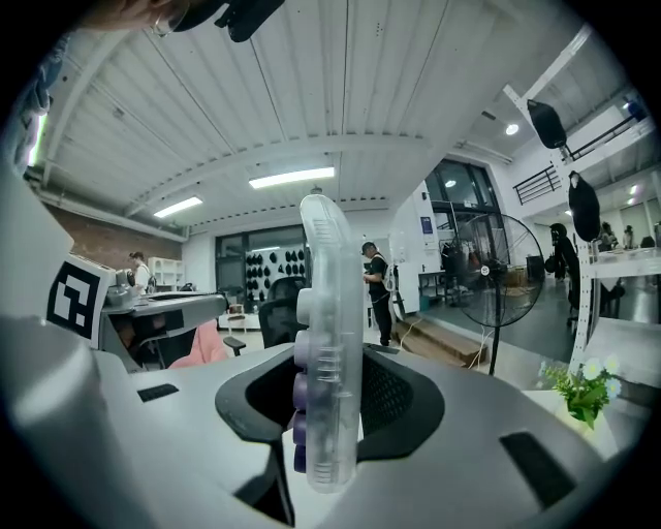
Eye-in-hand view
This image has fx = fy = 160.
Q: Estimate the true distance between the point at (384, 244) and the point at (402, 147). Use m.
A: roughly 1.80m
Q: Going by depth from the camera, is the point at (416, 235) the nearer one relative to the point at (324, 145)?
A: no
Q: From the camera's point of view, is the point at (460, 356) more than 0.7m away?
A: yes
